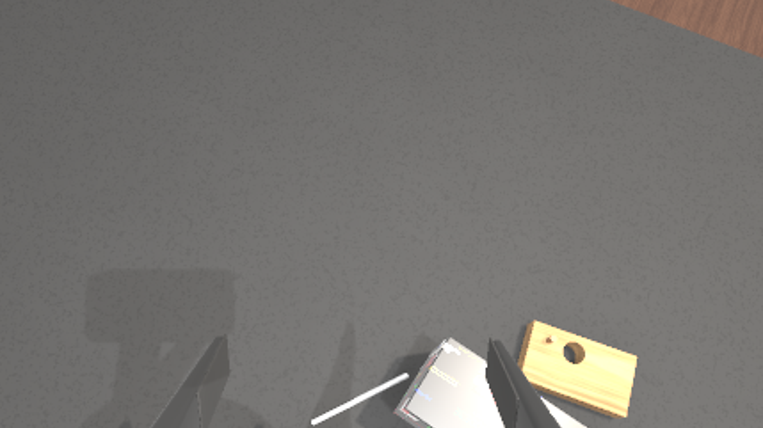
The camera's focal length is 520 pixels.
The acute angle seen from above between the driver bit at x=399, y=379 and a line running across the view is 27°.
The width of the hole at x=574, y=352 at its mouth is 1.6 cm.
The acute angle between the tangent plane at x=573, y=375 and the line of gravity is 90°.
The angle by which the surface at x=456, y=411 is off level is 0°.
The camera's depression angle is 67°.
